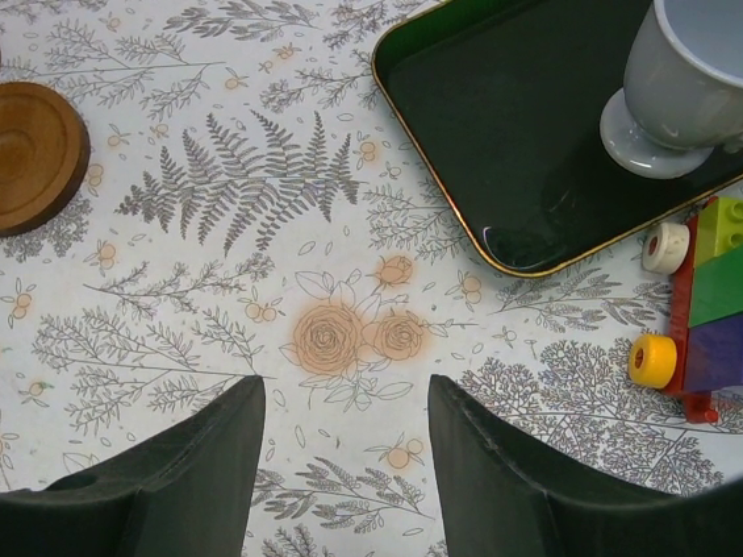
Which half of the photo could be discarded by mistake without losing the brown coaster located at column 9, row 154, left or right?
Right
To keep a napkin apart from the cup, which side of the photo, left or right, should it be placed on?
Left
